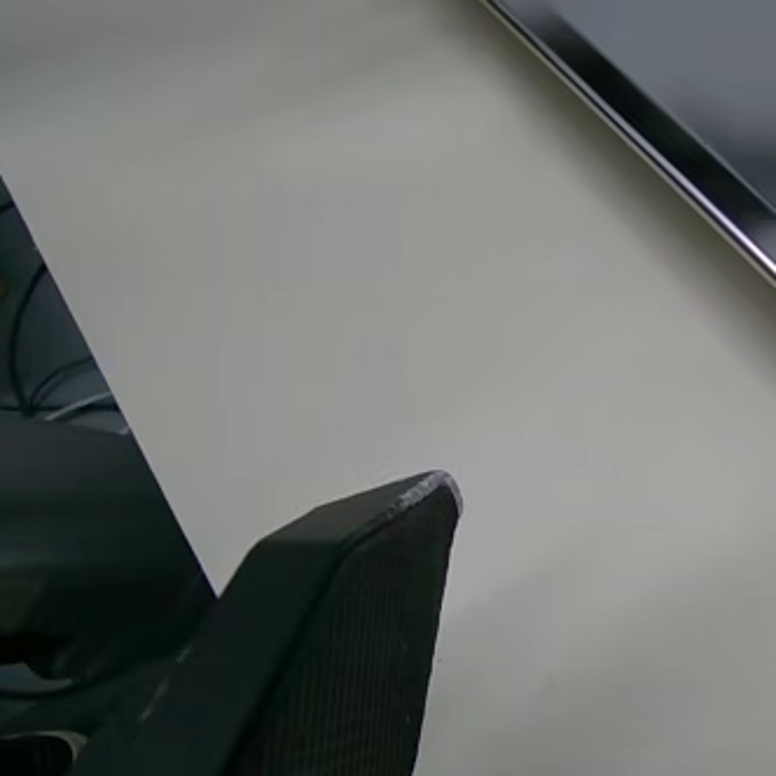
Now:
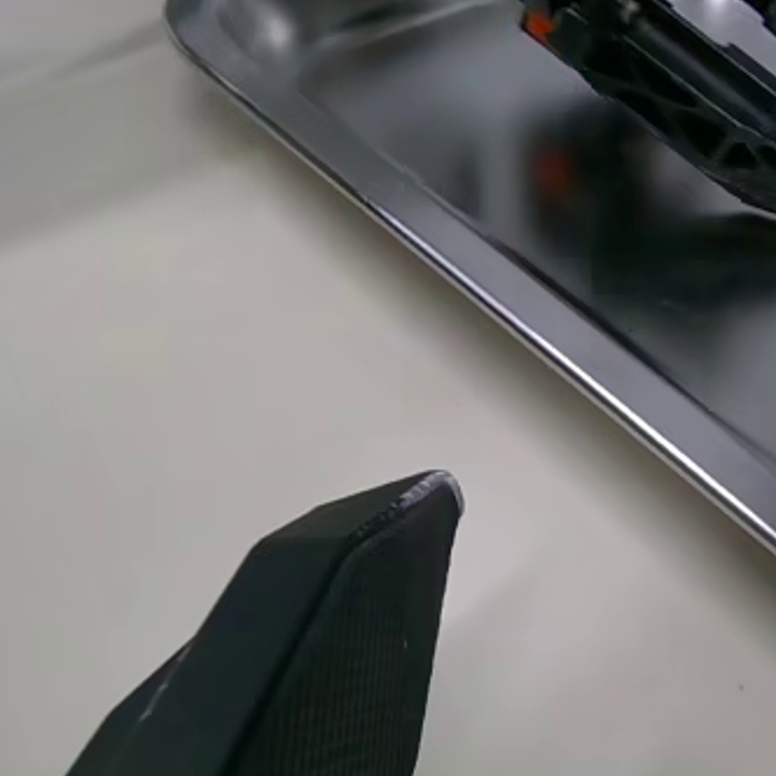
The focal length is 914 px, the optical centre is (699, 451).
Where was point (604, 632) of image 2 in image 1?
[717, 433]
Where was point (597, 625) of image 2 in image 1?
[712, 427]
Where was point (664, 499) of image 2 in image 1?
out of view
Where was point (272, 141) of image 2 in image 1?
out of view
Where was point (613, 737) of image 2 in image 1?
[717, 516]
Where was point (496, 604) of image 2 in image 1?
[629, 401]
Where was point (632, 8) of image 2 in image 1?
out of view
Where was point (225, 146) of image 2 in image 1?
out of view
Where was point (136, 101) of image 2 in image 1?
out of view
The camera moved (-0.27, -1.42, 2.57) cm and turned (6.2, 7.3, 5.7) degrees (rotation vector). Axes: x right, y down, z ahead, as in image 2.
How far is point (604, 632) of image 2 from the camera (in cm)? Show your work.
Match in image 1: (717, 433)
Lens distortion: small
Without the rotation = (717, 433) rotated by (-6.2, -7.3, -5.7) degrees = (603, 536)
Shift in y = 536 - 632 = -96 px
Pixels from centre = 536 - 451 = 85 px
Depth = (focal length * move down - pixels from centre * move ahead) / shift = (914 * (-1.42) - 85 * 2.57) / (-96) = (-1297.88 - 218.45) / (-96) = -1516.33 / (-96) = 15.8 cm
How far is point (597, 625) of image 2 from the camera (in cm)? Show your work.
Match in image 1: (712, 427)
Lens distortion: small
Without the rotation = (712, 427) rotated by (-6.2, -7.3, -5.7) degrees = (598, 531)
Shift in y = 531 - 625 = -94 px
Pixels from centre = 531 - 451 = 80 px
Depth = (focal length * move down - pixels from centre * move ahead) / shift = (914 * (-1.42) - 80 * 2.57) / (-94) = (-1297.88 - 205.6) / (-94) = -1503.48 / (-94) = 16.0 cm
